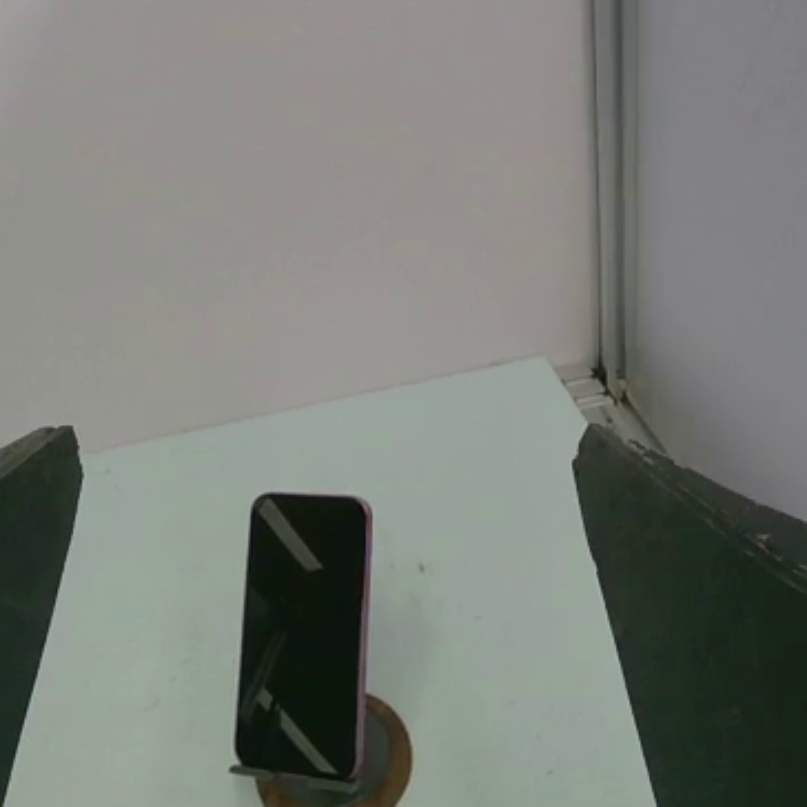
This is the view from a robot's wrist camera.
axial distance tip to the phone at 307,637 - 9 cm
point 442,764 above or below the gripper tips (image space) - below
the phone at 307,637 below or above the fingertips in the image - below
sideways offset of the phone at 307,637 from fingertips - left 1 cm
